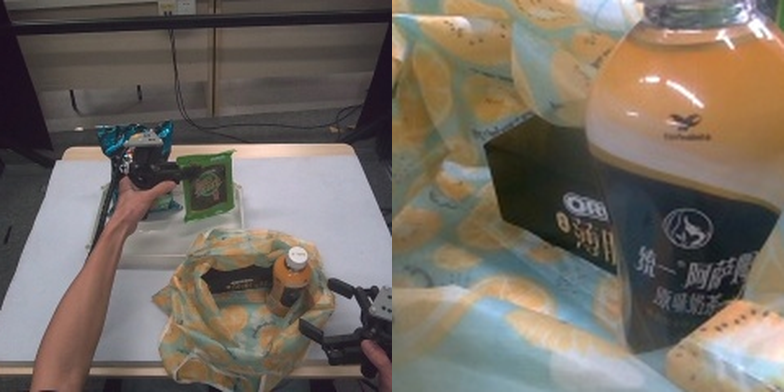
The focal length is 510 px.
Between point (717, 160) and point (449, 203), the nearer to the camera turns out to be point (717, 160).
The camera depth at point (406, 318) is 8 cm.
From where the picture was taken, point (435, 257) is about 28 cm away.
